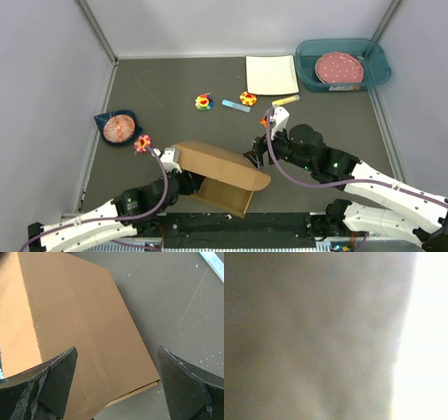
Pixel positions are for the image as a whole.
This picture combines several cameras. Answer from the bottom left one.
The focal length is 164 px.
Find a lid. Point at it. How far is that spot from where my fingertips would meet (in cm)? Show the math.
Where the fingertips would meet: pixel (117, 350), depth ≈ 14.9 cm
Lid: pixel (71, 327), depth ≈ 20.8 cm
Forward = object depth - fingertip depth = 20.8 - 14.9 = 5.9 cm
Right of the fingertips ≈ -6.0 cm
Down from the fingertips ≈ -2.2 cm
Total distance = √(forward² + right² + down²) = √(5.9² + (-6.0)² + (-2.2)²) = 8.7 cm
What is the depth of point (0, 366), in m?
0.417
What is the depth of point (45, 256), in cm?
23.7
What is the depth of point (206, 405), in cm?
6.8
